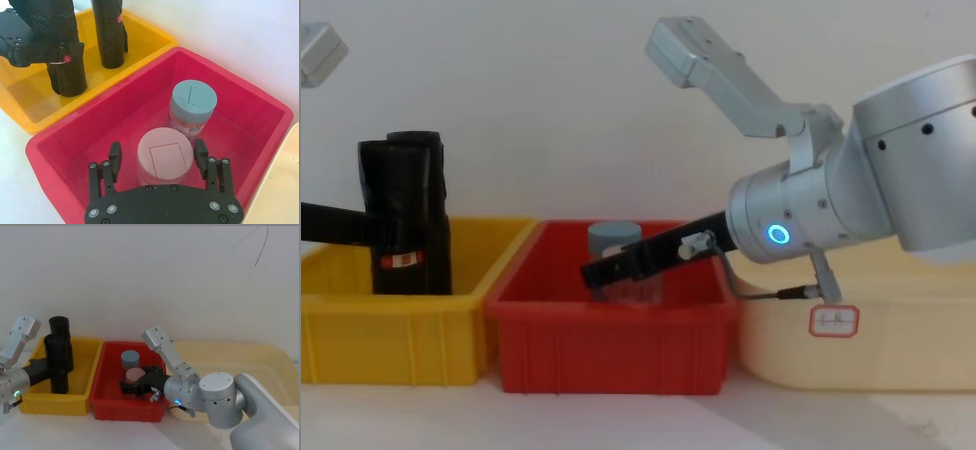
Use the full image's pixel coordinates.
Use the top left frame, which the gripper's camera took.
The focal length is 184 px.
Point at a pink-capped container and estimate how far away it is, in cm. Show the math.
Pixel: (164, 163)
Edges: (140, 140), (190, 167)
Size in pixels = sqrt((190 - 140)**2 + (167 - 140)**2) = 57 px
Real size ~ 4.8 cm
Distance from the camera = focal length * real size / size in pixels = 184 * 4.8 / 57 = 15.5 cm
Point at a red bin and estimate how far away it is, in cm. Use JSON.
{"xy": [242, 98], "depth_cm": 24.0}
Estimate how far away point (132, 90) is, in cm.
24.0
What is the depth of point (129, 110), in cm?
26.4
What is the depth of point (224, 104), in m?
0.27
